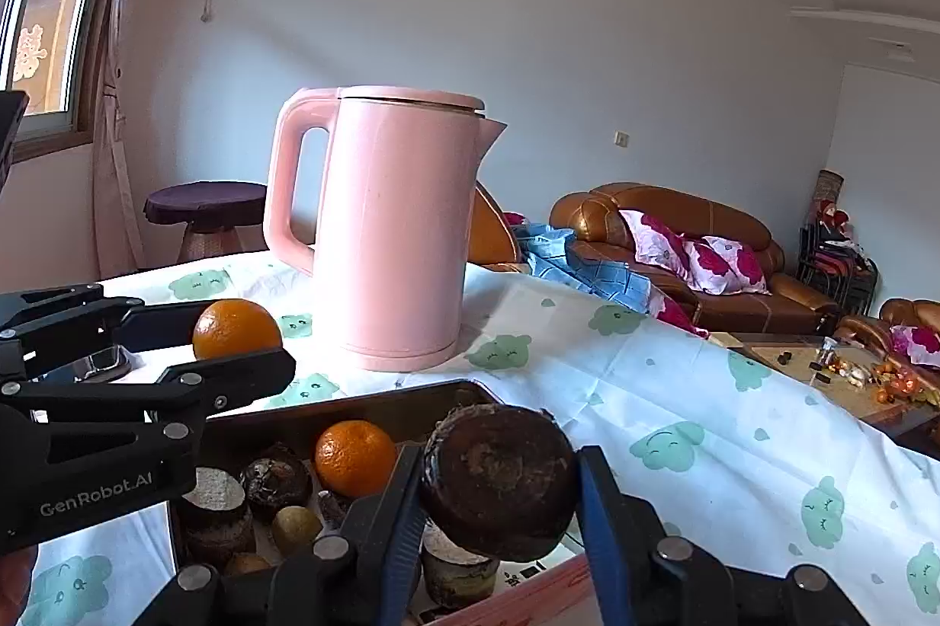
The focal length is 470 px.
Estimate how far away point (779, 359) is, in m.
1.499
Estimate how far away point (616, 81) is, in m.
2.531
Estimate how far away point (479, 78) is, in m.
2.265
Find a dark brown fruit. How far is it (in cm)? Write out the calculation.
Location: (498, 485)
Edges: (423, 464), (577, 497)
Size in the image = sqrt((577 - 423)^2 + (497 - 464)^2) = 157 px
Physical size: about 3.7 cm
Distance = focal length * physical size / size in the image = 470 * 3.7 / 157 = 11.1 cm
